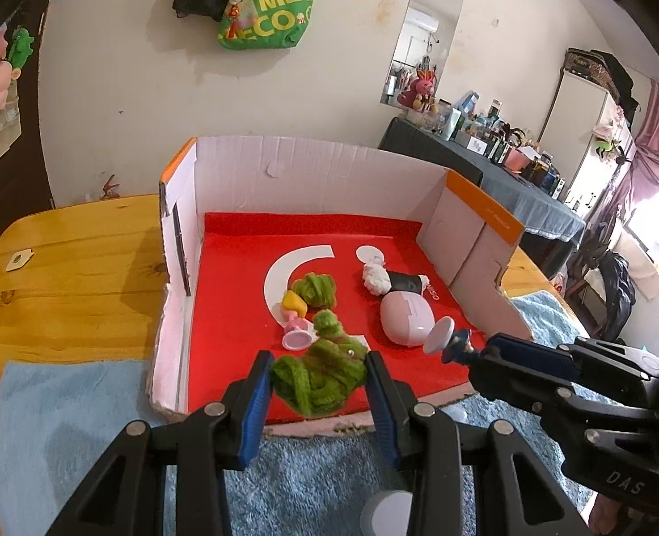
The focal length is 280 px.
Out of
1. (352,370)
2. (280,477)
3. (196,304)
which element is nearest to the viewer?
(352,370)

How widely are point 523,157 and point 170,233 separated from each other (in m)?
1.68

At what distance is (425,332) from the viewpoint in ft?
0.67

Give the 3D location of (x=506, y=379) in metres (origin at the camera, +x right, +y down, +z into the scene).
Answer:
(0.080, 0.048, 0.097)

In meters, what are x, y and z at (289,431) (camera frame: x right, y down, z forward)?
(-0.018, 0.076, 0.111)

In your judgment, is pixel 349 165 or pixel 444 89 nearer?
pixel 349 165

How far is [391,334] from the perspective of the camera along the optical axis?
8.15 inches

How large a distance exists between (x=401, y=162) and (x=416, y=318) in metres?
0.17

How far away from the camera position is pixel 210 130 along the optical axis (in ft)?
3.41

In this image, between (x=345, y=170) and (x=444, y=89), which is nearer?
(x=345, y=170)

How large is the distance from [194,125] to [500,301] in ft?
4.18

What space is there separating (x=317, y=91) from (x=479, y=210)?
111.6cm

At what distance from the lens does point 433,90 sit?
3.549ft

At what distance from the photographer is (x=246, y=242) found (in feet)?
0.90

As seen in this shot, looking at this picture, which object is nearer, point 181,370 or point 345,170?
point 181,370

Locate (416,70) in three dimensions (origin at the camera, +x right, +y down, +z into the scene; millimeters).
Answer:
(438, -996, 1069)

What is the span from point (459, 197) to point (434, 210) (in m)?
0.05

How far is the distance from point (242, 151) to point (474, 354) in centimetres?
23.9

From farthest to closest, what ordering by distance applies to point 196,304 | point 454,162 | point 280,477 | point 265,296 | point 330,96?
point 330,96, point 454,162, point 265,296, point 196,304, point 280,477

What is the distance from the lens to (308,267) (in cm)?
26.6

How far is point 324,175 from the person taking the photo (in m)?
0.27

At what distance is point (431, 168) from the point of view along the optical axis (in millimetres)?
284

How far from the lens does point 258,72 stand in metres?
0.93
